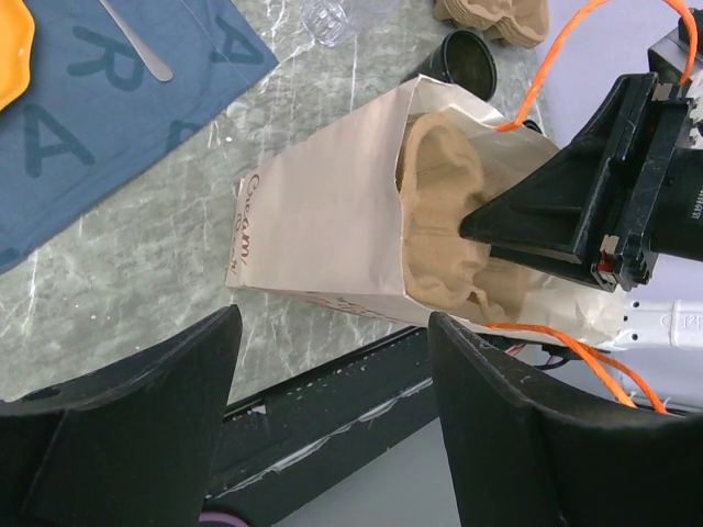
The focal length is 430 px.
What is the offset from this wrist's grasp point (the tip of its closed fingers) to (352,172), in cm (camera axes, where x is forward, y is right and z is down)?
(8.8, 0.7, -6.9)

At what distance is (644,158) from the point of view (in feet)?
0.73

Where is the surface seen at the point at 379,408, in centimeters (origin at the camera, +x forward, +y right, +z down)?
(50.6, 3.5, 16.8)

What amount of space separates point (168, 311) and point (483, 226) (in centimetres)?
28.8

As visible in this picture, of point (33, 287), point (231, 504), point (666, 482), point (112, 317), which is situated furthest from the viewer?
point (231, 504)

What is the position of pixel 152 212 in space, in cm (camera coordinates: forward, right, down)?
(39.1, -18.1, -4.9)

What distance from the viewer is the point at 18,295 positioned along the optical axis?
0.33 m

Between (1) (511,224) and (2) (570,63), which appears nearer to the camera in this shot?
(1) (511,224)

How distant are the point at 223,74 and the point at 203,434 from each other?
408mm

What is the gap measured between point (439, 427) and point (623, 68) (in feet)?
2.06

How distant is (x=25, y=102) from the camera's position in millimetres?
342

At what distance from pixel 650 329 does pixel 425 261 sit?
0.34m

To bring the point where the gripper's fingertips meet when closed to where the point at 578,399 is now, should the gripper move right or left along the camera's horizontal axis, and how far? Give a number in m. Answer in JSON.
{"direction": "right", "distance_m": 0.046}

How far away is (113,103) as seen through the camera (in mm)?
376

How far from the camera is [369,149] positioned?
22.4 centimetres

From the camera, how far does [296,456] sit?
1.466 ft

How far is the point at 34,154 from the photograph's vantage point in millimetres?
342

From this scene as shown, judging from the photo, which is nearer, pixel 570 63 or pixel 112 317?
pixel 112 317

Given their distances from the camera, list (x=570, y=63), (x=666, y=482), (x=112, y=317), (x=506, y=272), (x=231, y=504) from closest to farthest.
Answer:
(x=666, y=482) → (x=506, y=272) → (x=112, y=317) → (x=231, y=504) → (x=570, y=63)

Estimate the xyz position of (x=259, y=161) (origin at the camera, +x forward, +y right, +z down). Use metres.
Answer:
(0.452, -0.095, -0.110)

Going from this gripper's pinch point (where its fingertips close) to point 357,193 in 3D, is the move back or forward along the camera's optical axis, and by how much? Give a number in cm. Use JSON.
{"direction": "forward", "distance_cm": 8.1}

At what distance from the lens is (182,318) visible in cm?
39.9

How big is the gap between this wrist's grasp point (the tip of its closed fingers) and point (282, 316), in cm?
31.3

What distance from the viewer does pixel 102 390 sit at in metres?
0.08

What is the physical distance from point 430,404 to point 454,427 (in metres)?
0.46

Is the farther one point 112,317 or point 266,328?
point 266,328

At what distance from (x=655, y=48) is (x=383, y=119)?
17.8 cm
